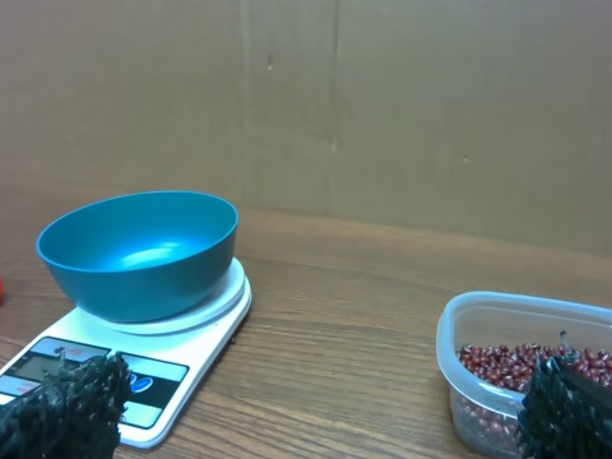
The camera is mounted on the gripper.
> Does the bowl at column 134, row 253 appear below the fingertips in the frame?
No
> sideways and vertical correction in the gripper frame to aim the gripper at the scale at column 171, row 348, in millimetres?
Left by 132mm, then down by 160mm
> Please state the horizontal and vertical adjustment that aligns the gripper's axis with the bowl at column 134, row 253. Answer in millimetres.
Left by 209mm, then down by 133mm
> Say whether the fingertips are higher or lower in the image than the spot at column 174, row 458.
Higher
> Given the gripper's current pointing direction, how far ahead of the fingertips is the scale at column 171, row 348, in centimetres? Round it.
19cm
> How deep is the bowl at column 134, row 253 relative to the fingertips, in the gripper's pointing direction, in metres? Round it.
0.31m
